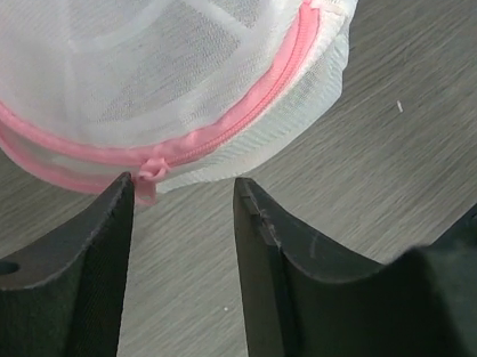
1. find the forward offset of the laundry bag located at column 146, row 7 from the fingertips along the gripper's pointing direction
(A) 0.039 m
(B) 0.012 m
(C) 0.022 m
A
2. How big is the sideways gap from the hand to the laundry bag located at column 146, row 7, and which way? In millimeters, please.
Left by 12 mm.
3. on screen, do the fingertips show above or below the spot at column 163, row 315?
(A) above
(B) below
A
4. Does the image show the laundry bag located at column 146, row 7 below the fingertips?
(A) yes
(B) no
B
